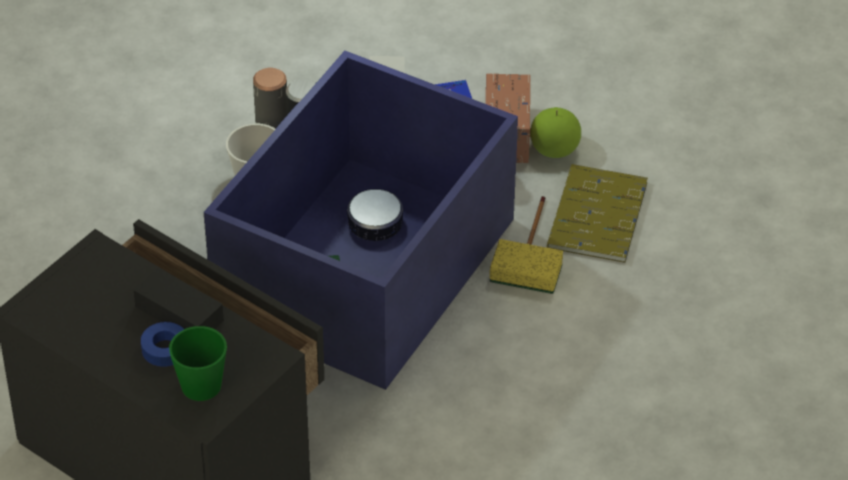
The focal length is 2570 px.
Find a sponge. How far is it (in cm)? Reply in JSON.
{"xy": [526, 266], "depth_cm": 387.1}
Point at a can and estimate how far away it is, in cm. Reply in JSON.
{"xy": [270, 96], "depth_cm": 400.5}
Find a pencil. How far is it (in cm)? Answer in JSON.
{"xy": [536, 220], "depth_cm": 397.3}
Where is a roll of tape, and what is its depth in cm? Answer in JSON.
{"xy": [157, 336], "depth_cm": 343.4}
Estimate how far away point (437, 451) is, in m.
3.66
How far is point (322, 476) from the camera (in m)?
3.63
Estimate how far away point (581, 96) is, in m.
4.18
